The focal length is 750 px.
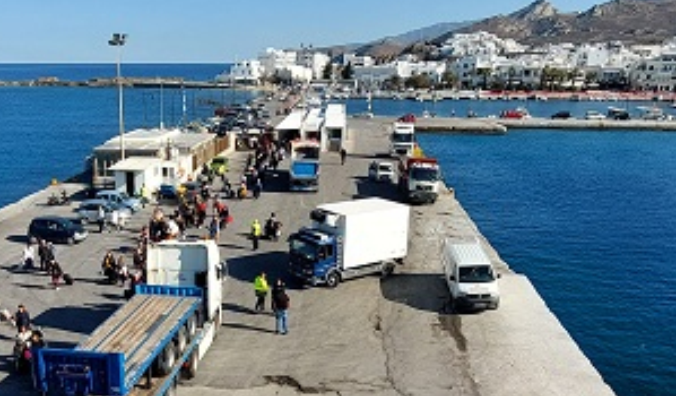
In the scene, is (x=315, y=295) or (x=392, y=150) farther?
(x=392, y=150)

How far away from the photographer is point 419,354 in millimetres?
23409

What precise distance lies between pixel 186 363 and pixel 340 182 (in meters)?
33.0

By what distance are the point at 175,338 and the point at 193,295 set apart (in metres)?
2.16

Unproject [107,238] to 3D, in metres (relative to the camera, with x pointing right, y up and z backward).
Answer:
(-11.32, -2.01, -35.44)

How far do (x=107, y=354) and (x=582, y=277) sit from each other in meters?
29.8

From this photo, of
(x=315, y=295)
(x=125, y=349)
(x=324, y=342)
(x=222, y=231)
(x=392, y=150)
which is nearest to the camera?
(x=125, y=349)

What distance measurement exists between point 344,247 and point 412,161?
2190 cm

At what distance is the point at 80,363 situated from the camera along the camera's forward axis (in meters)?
16.1

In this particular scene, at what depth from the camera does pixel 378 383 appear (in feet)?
69.1

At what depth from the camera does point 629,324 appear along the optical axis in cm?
3273

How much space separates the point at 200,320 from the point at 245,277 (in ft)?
29.4

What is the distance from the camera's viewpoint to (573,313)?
3411cm

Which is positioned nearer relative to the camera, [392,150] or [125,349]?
[125,349]

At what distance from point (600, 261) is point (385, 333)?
22.4 meters

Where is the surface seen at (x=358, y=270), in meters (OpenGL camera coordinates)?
(0.77, -3.16, -31.83)

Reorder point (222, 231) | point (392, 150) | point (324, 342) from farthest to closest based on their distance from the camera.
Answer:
point (392, 150) > point (222, 231) > point (324, 342)

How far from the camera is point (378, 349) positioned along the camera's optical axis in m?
23.6

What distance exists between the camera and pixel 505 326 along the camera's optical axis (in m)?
26.3

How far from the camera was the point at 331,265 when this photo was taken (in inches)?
1185

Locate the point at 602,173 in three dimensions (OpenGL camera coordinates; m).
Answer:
(26.03, 2.08, -78.38)

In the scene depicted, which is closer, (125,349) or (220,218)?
(125,349)

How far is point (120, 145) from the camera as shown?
46902 millimetres
